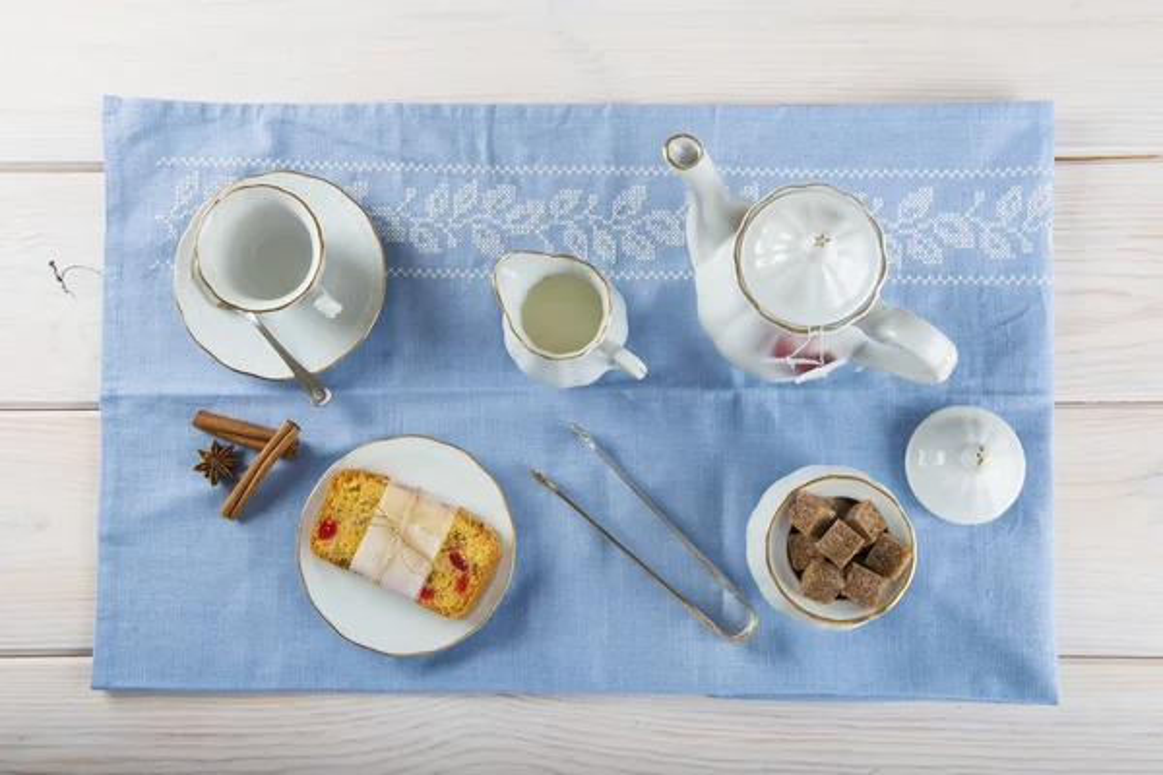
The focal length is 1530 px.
- true-size winner the white porcelain teapot at (795, 281) vs the slice of cake at (406, 541): white porcelain teapot
- lens-to-slice of cake at (406, 541) distance (mm): 1064
- the metal tongs at (677, 533) maximum length (mm): 193
- the slice of cake at (406, 541) - width (mm): 70
- width of the white plate at (378, 603) in scene (mm): 155
- deeper object, the metal tongs at (677, 533) vs the white porcelain teapot at (795, 281): metal tongs
